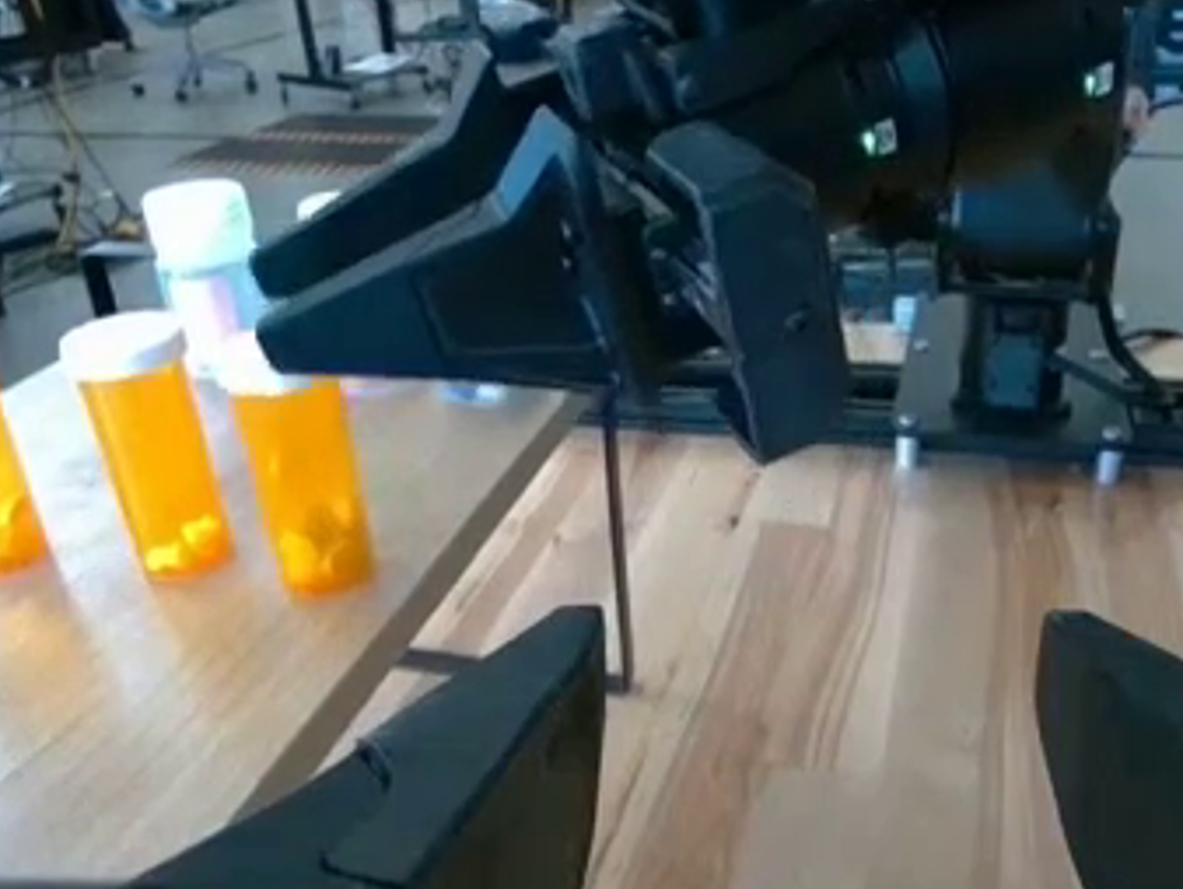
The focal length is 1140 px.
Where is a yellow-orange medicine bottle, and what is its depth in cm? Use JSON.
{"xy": [120, 351], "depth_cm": 25.9}
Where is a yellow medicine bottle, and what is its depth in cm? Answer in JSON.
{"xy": [292, 418], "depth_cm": 25.6}
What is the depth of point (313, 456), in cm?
26.4
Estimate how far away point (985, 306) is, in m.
0.61
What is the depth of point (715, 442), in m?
0.66
